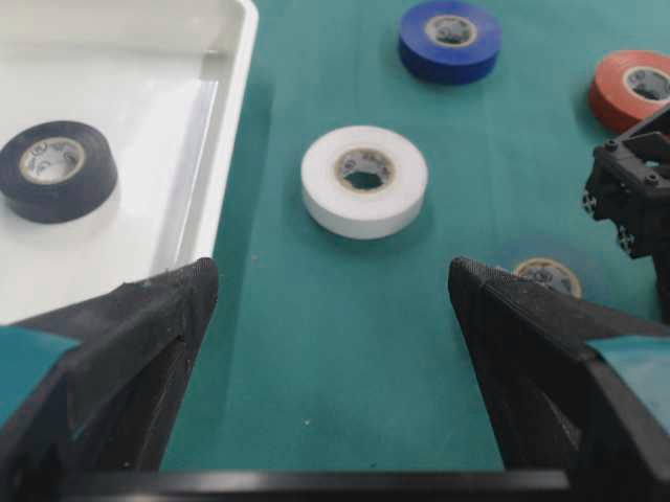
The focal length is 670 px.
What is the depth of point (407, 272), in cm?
38.2
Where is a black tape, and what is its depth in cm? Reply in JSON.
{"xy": [45, 194], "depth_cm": 37.9}
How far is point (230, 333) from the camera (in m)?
0.357
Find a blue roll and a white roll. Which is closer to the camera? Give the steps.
Blue roll: pixel (450, 39), depth: about 48.9 cm
White roll: pixel (363, 173), depth: about 41.9 cm
Depths: 41.9 < 48.9
Answer: white roll
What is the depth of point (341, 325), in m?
0.361
